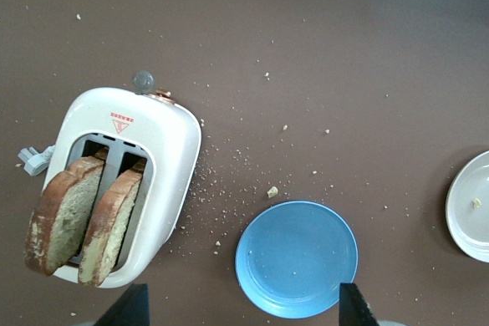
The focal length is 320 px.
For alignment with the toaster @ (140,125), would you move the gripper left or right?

left

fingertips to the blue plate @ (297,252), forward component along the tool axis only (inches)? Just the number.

14.2

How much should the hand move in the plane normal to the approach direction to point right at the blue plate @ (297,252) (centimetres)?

6.2 right, 10.9 down

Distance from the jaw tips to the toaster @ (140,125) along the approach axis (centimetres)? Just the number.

18.1

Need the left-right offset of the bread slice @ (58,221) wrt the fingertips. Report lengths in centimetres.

17.3 left

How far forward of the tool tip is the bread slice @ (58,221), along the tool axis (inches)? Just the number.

4.8

